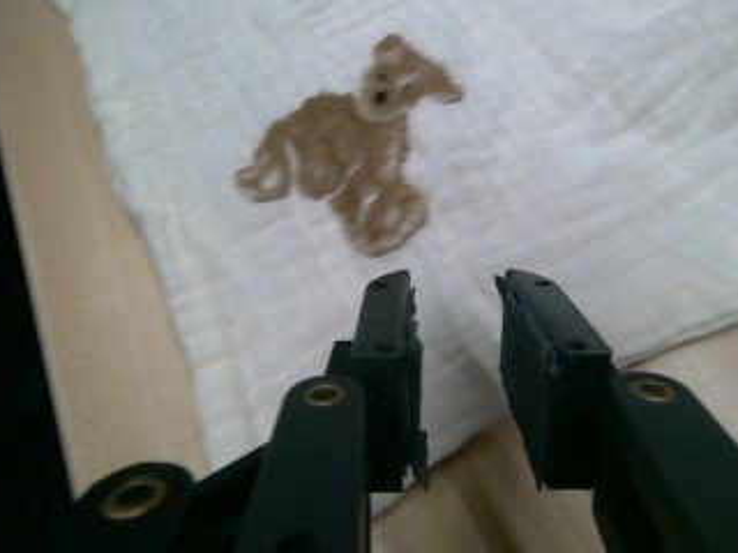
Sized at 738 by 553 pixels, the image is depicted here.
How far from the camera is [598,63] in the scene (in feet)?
0.499

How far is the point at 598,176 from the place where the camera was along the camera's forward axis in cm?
13.5

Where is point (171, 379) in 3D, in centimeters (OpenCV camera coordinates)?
(-4.9, 2.6, 13.2)

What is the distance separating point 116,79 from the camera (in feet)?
0.621

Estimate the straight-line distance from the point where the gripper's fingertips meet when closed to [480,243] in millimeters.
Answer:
29

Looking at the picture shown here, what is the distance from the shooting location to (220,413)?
0.125 metres

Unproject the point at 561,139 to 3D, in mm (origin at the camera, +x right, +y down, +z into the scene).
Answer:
(57, -40, 142)

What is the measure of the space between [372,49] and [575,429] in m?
0.147

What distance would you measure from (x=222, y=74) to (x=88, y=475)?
0.131 meters

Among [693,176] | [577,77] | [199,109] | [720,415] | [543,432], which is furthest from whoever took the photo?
[199,109]

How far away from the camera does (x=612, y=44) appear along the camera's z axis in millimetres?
155

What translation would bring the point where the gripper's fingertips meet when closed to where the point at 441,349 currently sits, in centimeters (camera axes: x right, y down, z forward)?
(-0.2, 1.0, 0.4)

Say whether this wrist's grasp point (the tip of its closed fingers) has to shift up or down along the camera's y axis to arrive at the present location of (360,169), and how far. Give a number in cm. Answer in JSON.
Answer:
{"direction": "up", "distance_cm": 3.8}

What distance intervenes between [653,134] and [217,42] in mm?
153

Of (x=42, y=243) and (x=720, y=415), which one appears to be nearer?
(x=720, y=415)

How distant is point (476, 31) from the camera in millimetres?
168

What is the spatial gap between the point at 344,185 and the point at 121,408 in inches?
3.27

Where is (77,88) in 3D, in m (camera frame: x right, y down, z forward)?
(-0.105, -0.068, 0.191)

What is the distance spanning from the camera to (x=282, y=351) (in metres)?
0.129

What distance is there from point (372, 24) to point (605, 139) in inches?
3.62

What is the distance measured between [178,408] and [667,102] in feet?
0.526

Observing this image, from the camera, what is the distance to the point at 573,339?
0.069 m

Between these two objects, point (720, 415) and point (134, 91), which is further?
point (134, 91)

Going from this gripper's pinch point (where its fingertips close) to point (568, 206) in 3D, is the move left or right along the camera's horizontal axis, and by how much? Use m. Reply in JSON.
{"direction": "right", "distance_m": 0.035}

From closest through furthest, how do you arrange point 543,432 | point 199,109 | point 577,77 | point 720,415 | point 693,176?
point 543,432 < point 720,415 < point 693,176 < point 577,77 < point 199,109

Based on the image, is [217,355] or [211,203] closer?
[217,355]

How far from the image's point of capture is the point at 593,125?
0.143m
